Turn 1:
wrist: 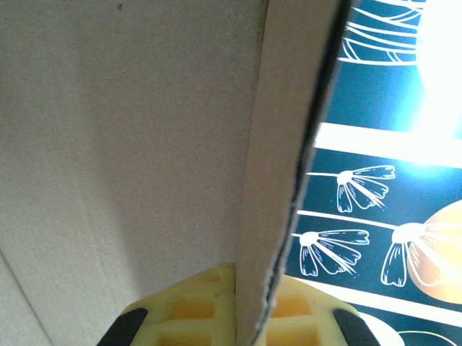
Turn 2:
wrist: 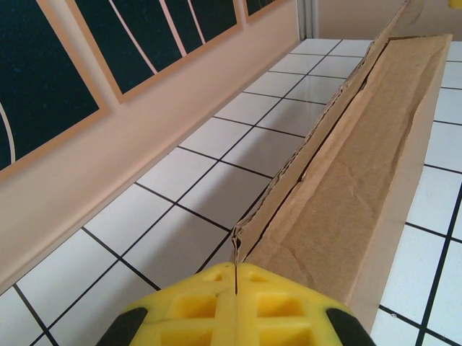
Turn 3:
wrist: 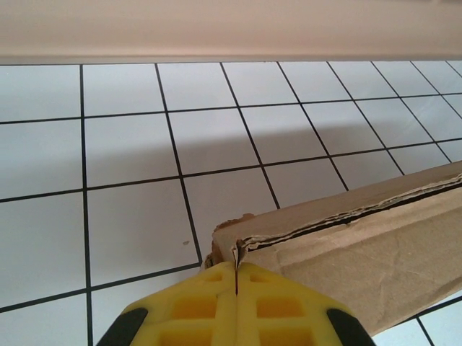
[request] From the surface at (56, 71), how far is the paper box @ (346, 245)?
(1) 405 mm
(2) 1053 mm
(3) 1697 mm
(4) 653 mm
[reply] 1
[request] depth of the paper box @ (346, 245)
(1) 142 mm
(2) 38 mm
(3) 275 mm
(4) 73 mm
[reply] 1
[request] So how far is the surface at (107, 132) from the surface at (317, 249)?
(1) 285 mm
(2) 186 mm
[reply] 1
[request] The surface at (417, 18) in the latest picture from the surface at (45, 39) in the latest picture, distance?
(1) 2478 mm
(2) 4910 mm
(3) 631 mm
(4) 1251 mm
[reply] 3
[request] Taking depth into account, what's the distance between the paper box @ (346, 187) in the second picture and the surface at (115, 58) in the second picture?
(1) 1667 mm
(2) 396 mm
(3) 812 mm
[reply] 2
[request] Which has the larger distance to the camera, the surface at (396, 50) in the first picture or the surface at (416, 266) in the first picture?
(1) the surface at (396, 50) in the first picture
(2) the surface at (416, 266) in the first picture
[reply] 2
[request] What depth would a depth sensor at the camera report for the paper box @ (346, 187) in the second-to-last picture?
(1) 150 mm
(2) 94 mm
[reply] 1
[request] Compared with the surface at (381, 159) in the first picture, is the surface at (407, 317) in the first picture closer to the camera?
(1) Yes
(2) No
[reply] 2
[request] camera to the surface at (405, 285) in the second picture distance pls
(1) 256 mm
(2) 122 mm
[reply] 1
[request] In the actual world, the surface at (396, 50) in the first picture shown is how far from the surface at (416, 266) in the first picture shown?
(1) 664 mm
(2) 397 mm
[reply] 2
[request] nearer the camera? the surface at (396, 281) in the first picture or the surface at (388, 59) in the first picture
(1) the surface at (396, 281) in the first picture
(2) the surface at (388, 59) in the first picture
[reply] 2
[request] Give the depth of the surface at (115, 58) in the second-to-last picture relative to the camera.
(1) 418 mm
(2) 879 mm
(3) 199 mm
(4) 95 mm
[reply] 1
